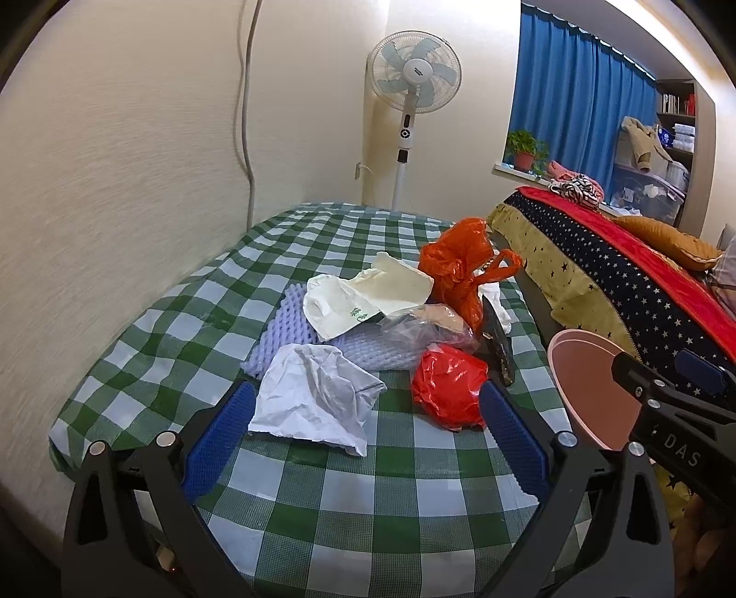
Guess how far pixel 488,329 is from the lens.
About 9.8 inches from the camera.
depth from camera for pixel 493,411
I'd say 3.6 inches.
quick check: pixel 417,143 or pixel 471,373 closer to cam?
That's pixel 471,373.
